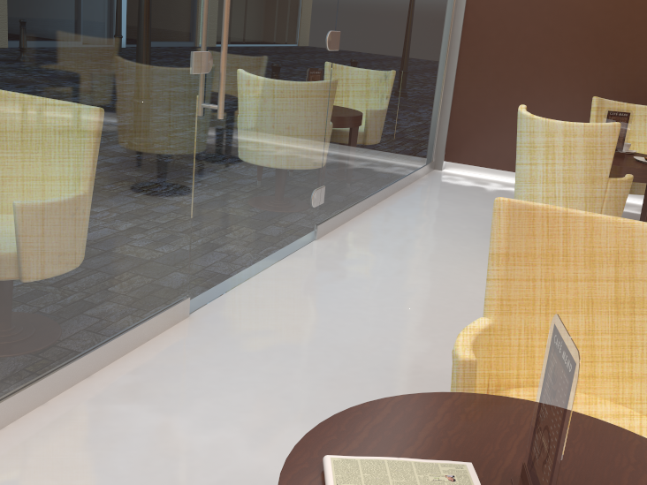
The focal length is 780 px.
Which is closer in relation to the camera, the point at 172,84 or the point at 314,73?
the point at 172,84

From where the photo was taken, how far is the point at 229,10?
11.4ft

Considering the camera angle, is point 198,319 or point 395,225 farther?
point 395,225

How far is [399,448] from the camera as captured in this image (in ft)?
4.93

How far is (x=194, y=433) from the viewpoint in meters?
2.77

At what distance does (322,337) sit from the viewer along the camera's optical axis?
12.1ft

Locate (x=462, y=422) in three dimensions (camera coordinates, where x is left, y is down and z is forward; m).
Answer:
(-0.29, 0.37, 1.62)

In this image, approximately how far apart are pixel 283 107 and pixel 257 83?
377mm

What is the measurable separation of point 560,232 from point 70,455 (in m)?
1.70

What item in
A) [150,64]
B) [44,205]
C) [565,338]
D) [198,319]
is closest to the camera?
[565,338]

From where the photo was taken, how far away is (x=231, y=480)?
251 centimetres

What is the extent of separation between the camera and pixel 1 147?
2.44m

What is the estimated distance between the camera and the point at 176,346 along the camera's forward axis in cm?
344

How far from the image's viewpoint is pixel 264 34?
3.98 meters

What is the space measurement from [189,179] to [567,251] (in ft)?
6.12

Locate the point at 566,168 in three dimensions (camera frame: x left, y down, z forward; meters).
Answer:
(-1.45, -0.44, 4.68)

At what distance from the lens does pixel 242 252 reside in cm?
423

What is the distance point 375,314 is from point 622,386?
187 centimetres

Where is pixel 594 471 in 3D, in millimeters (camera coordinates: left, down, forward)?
(-516, 436, 1490)

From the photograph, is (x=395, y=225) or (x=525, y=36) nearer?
(x=395, y=225)

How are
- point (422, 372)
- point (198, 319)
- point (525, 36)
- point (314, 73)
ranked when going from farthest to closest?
point (525, 36)
point (314, 73)
point (198, 319)
point (422, 372)

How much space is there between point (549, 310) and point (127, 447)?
4.76 ft

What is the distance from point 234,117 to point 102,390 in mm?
1514
